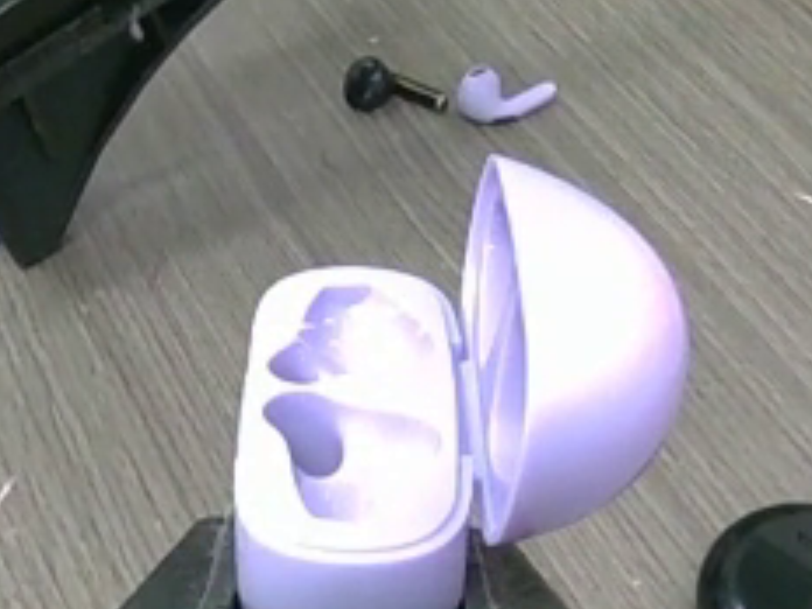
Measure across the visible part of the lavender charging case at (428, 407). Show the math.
True span ≈ 4.6 cm
Opposite edges: (239, 596), (618, 218)
Span in the image = sqrt((618 - 239)^2 + (596 - 218)^2) = 535 px
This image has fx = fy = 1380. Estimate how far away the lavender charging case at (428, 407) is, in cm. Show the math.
Depth = focal length * true span / span in the image = 1380 * 4.6 / 535 = 11.9 cm
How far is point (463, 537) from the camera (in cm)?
11.5
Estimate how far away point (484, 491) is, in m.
0.12
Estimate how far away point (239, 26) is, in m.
0.46
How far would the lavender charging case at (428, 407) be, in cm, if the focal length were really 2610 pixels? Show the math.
Depth = focal length * true span / span in the image = 2610 * 4.6 / 535 = 22.4 cm
